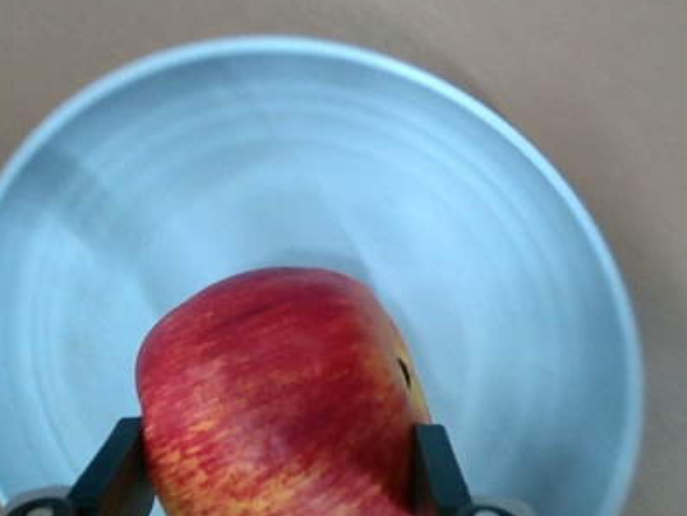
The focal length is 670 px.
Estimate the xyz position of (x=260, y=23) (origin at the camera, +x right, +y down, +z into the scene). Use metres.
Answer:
(-0.025, -0.070, 0.196)

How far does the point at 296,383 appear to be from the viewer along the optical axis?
0.136 metres

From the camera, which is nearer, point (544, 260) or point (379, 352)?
point (379, 352)

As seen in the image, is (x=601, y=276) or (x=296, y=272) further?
(x=601, y=276)

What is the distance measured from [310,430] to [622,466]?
0.100 m

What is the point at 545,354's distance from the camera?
19.9 centimetres

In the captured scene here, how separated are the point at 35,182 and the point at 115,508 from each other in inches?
4.26

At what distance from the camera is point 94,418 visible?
0.751 feet

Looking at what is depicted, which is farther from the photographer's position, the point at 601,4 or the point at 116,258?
the point at 116,258

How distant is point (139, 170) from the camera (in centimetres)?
20.0

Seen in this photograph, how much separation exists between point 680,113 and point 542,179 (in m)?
0.048

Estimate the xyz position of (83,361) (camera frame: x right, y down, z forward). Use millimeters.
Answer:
(-87, 34, 224)

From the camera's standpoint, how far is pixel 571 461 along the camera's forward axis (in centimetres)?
19.8

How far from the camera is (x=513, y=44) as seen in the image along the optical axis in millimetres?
190

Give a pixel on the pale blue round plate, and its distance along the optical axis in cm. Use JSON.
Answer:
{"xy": [75, 236], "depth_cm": 20.9}

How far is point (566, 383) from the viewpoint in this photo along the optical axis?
0.198 m

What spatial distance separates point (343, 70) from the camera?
181 mm
